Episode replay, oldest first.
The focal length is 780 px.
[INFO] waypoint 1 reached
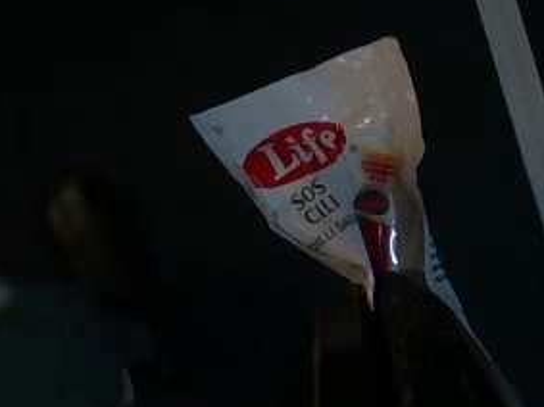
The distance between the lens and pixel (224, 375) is 707 millimeters.
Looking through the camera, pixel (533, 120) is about 670 millimeters away.
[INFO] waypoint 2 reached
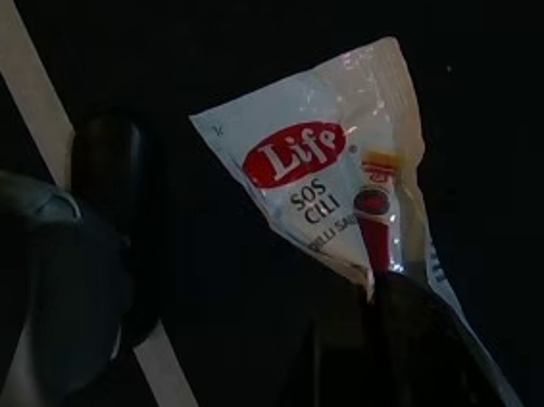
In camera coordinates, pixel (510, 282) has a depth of 648 millimeters.
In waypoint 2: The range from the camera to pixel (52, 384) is 276 millimeters.
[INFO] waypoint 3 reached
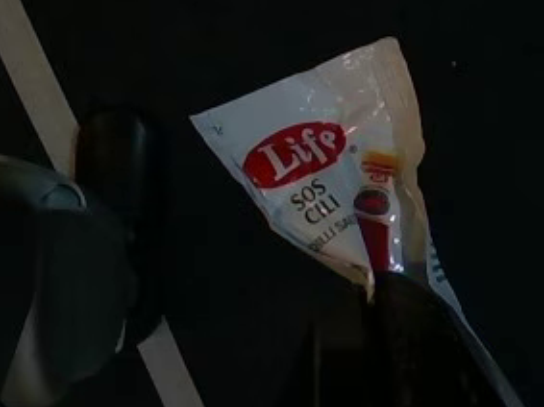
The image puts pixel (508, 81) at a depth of 618 millimeters.
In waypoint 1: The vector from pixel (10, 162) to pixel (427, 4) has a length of 384 millimeters.
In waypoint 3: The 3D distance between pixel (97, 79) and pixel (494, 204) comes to 338 millimeters.
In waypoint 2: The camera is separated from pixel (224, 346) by 659 millimeters.
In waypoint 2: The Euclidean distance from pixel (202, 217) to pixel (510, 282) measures 262 millimeters.
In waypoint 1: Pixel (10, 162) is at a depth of 681 millimeters.
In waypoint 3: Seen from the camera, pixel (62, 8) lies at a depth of 609 millimeters.
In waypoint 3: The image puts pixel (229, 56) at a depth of 617 millimeters.
